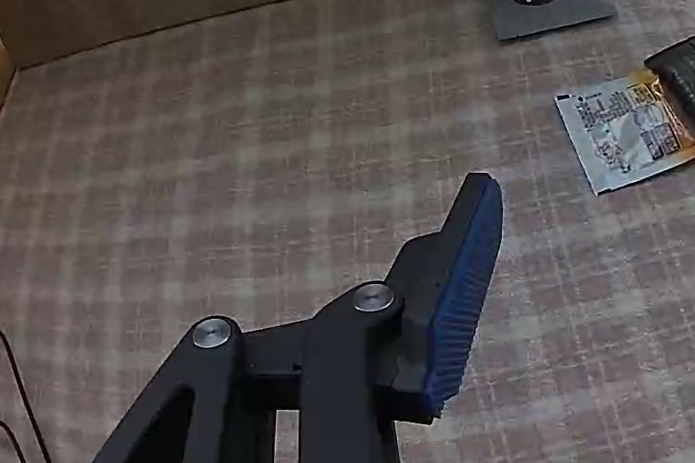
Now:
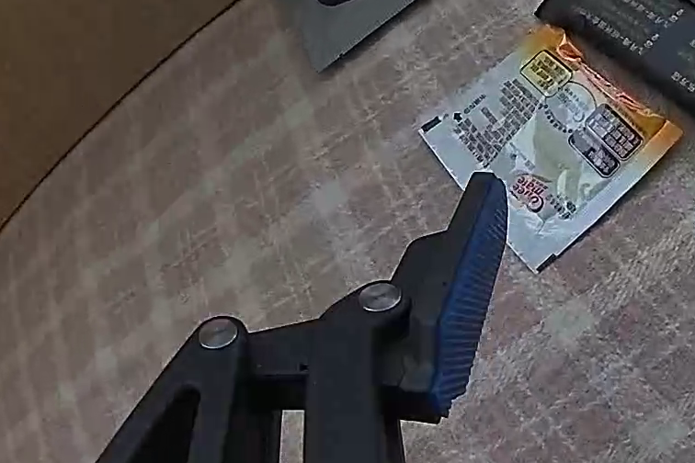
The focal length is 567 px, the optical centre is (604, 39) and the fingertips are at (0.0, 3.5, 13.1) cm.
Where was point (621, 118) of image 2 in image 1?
[673, 133]
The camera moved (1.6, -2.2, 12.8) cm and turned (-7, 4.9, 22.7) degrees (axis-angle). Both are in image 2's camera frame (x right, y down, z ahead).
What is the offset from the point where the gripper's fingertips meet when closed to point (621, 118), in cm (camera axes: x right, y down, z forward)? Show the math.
Match in image 1: (673, 133)
Lens distortion: small
Without the rotation = (673, 133) rotated by (7, -4.9, -22.7) degrees = (642, 40)
Parallax in y = 40 − 118 = -78 px
Pixels from centre = 40 − 39 = 1 px
Depth = (focal length × move down − pixels from centre × move ahead) ÷ parallax = (567 × (-2.2) − 1 × 12.8) ÷ (-78) = (-1247.4 − 12.8) ÷ (-78) = -1260.2 ÷ (-78) = 16.2 cm
Right of the camera = (x − centre x) × depth ÷ focal length = (621 − 604) × 16.2 ÷ 567 = 0.5 cm
Down from the camera = (y − centre y) × depth ÷ focal length = (118 − 39) × 16.2 ÷ 567 = 2.3 cm
From the fingertips = (right, down, depth) − fingertips = (0.5, 2.3, 16.2) − (0.0, 3.5, 13.1) = (0.5, -1.2, 3.1) cm
Between the fingers? no
